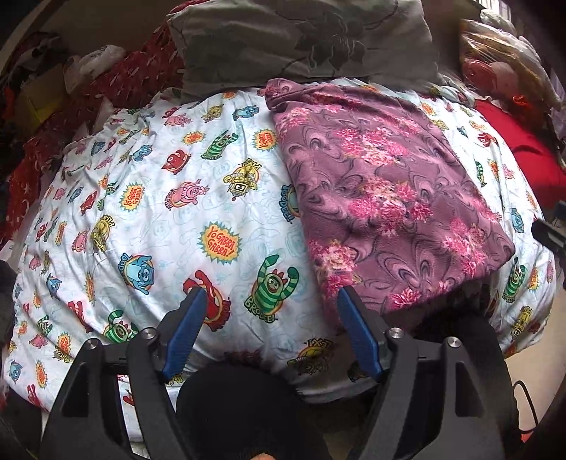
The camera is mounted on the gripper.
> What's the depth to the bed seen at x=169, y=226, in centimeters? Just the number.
20.6
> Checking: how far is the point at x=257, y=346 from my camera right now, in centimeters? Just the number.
16.9
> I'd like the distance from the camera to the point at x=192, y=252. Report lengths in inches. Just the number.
7.5
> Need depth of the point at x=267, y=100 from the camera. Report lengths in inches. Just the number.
10.3
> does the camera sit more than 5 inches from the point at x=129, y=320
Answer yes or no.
Yes.
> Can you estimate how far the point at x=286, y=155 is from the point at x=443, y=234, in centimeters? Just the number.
15.9
